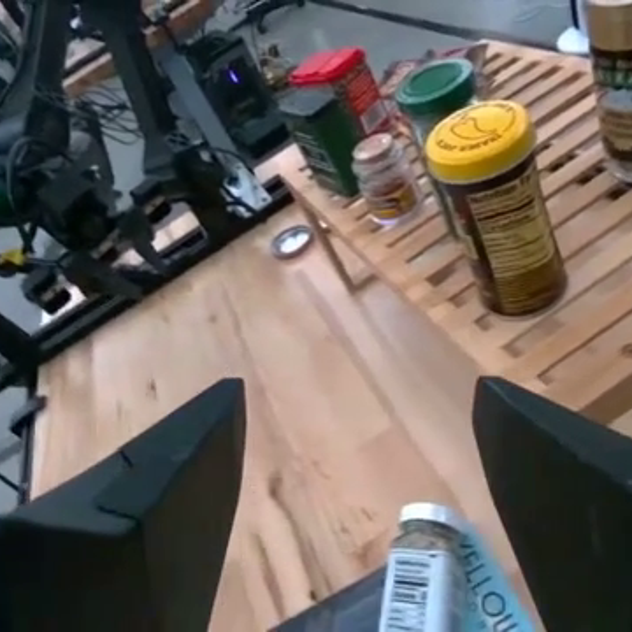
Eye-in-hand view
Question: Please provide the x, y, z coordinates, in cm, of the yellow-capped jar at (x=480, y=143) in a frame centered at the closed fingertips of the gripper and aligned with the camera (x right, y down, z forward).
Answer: (6.9, -9.6, 14.8)

